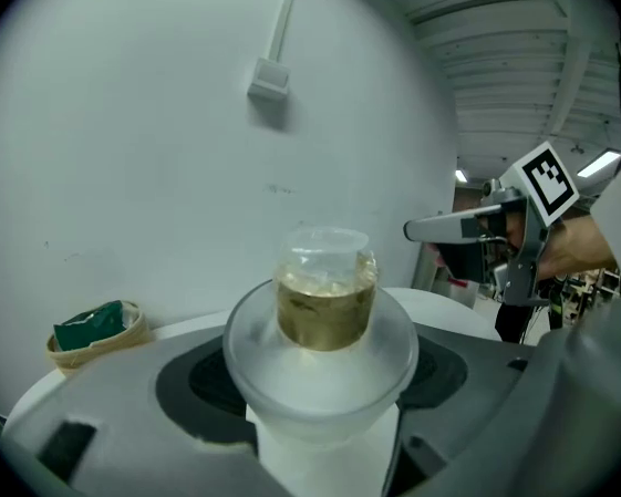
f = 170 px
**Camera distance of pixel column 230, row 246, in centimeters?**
38.1 centimeters

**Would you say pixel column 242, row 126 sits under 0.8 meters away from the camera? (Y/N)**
Y

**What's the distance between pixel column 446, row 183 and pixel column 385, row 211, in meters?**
1.058 meters

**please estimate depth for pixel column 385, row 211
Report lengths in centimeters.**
69.8 centimeters

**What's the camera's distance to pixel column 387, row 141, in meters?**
0.594 meters

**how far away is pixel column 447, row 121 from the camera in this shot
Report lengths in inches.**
38.7 inches

